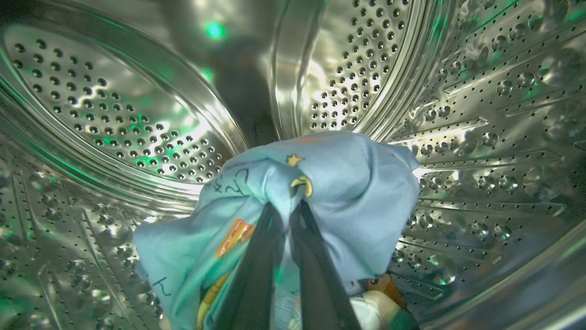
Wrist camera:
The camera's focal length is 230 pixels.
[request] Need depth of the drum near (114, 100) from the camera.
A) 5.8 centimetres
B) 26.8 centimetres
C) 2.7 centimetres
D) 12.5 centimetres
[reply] B
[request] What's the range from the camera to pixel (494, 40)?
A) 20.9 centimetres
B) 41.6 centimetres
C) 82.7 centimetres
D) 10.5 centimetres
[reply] A
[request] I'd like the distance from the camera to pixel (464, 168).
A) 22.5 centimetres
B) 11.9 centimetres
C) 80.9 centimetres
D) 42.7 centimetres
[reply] A
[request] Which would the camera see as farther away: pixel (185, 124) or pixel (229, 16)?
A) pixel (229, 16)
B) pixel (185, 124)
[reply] B
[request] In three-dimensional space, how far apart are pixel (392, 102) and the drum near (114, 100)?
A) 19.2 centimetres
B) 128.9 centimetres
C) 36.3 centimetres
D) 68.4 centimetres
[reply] C
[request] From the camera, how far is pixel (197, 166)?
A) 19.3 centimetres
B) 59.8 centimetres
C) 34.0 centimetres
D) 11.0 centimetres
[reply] C
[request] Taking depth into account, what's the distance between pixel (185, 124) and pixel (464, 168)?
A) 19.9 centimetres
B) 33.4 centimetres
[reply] B
